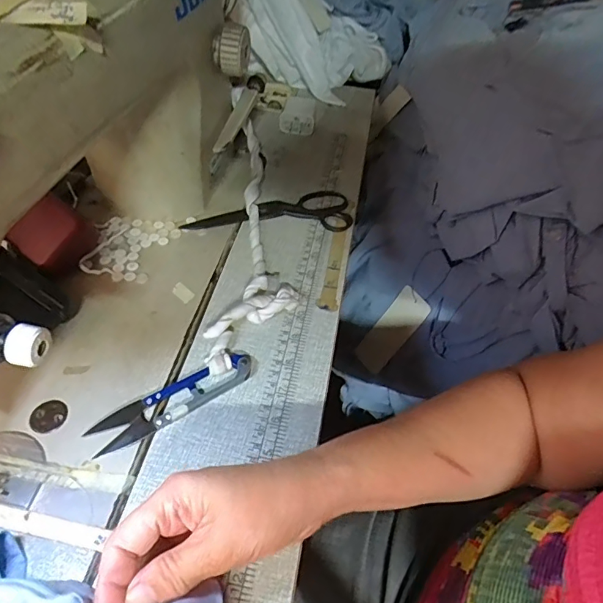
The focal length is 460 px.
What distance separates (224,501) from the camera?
0.233 meters

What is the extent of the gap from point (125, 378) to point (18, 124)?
0.635 ft

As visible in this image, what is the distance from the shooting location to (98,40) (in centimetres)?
26.4

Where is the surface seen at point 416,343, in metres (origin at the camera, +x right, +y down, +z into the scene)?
(0.144, 0.052, 0.578)

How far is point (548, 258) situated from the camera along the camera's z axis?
50.6 cm

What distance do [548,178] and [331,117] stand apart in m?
0.283

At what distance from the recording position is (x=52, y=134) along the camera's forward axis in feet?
0.781

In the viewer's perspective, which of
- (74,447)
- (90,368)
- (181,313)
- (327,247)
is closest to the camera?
(74,447)

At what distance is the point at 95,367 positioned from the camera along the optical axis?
35.3 centimetres

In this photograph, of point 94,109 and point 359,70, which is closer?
point 94,109

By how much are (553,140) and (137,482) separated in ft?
1.563

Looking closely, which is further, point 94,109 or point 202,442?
point 202,442

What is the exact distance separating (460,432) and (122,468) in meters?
0.226

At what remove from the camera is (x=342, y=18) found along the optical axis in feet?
2.269

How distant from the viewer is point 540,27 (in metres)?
0.562

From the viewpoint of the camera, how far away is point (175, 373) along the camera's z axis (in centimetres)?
35.6

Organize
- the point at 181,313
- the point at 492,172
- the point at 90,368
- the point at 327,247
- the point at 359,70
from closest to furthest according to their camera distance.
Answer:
the point at 90,368 < the point at 181,313 < the point at 327,247 < the point at 492,172 < the point at 359,70

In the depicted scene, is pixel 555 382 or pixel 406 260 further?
pixel 406 260

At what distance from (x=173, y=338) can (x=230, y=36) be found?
0.884 feet

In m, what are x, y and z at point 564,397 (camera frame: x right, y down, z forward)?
(0.174, 0.064, 0.306)

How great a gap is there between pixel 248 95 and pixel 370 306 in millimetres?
295

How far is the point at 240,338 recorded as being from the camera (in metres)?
0.378

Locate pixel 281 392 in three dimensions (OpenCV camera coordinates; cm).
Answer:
(-1.5, 6.9, 34.9)
